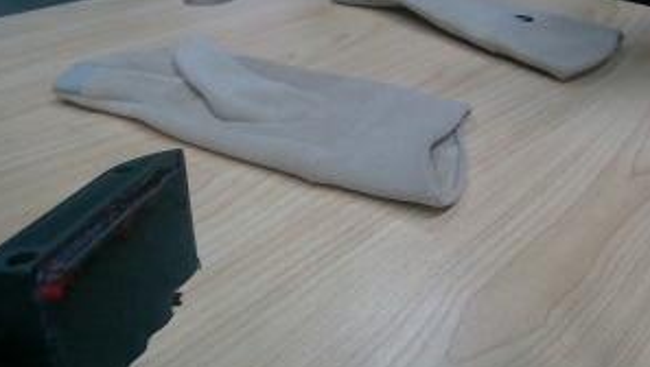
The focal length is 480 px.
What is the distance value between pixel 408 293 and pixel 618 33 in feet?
0.851

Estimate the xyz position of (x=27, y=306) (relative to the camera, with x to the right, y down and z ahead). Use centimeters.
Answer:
(-3.5, 1.5, 6.2)

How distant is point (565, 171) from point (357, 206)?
0.096 m

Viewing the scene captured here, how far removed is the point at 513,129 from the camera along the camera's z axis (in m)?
0.234

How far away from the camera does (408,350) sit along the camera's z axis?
145 mm

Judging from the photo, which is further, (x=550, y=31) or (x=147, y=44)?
(x=147, y=44)

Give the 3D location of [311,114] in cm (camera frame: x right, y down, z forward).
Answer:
(-0.7, -3.8, 26.2)

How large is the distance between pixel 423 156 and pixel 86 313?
0.174 metres

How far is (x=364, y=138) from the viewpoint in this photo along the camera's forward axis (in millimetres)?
238

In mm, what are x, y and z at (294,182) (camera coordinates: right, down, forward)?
(-13, -1, 216)

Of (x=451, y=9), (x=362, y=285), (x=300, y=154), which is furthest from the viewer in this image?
(x=451, y=9)

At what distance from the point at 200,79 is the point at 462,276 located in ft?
0.671

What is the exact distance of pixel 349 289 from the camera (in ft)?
0.544

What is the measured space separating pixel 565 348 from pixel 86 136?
0.243 m

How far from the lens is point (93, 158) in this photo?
9.64 inches

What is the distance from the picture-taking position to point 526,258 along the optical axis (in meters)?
0.168

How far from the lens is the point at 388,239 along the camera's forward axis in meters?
0.183

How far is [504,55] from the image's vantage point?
30.3cm

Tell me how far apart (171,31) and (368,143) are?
22.7 cm

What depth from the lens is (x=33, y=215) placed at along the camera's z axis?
21.2cm

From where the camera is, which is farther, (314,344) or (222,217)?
(222,217)

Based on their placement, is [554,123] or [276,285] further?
[554,123]

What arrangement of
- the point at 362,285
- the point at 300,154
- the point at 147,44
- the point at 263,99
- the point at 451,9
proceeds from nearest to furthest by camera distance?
the point at 362,285, the point at 300,154, the point at 263,99, the point at 451,9, the point at 147,44
